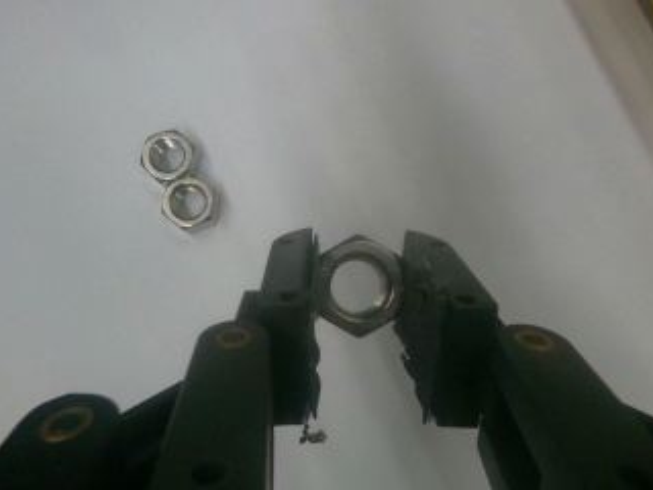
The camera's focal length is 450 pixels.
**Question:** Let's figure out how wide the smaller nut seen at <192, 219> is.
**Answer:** 2.4 cm

